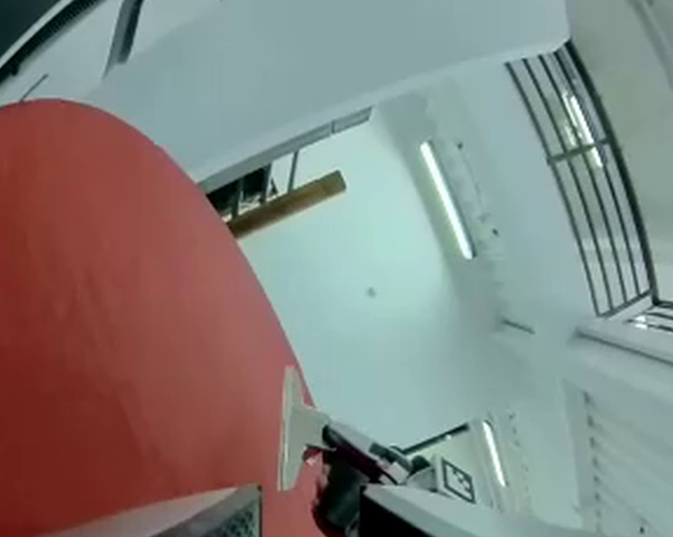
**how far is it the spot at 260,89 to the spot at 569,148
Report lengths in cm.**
278.9cm

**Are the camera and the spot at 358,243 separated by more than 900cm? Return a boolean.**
false

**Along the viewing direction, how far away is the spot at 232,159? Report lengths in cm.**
107.4cm

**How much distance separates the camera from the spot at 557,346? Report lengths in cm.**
264.4cm

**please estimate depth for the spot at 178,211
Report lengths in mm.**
556mm

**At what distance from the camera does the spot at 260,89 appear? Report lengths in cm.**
99.0cm

